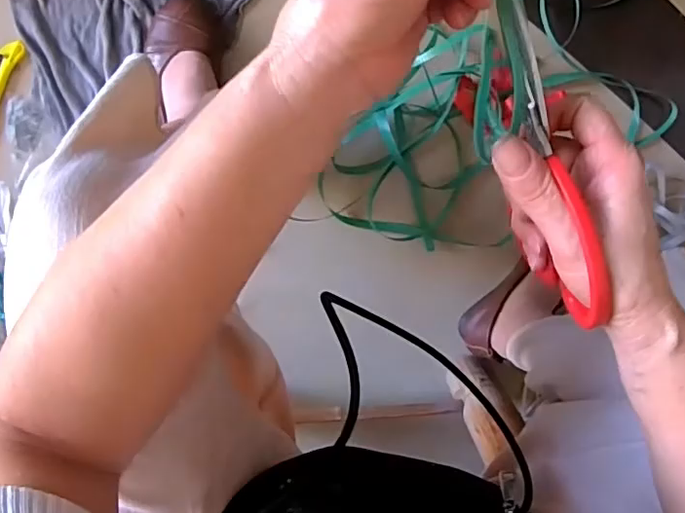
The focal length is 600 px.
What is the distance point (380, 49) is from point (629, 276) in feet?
0.481

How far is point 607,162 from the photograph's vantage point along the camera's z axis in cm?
25.6

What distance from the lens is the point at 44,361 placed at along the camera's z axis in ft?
0.700

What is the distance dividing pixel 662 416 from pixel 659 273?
8.6 centimetres

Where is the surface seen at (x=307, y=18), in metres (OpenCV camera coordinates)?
(-0.014, -0.088, 0.211)

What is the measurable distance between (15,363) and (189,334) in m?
0.076

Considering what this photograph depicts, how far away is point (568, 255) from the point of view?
0.250 m

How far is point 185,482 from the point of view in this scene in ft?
1.038

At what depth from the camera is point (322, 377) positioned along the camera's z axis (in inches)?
31.42

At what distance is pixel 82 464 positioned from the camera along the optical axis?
22.5 centimetres

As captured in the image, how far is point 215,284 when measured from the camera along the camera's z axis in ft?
0.773

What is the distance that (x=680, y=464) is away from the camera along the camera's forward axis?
280mm

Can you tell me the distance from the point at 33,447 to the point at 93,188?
0.131 meters

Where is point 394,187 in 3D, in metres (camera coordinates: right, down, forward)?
(0.062, -0.083, 0.714)

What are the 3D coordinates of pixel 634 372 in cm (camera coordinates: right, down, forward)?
(15.0, 6.2, 28.2)

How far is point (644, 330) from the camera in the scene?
257 mm
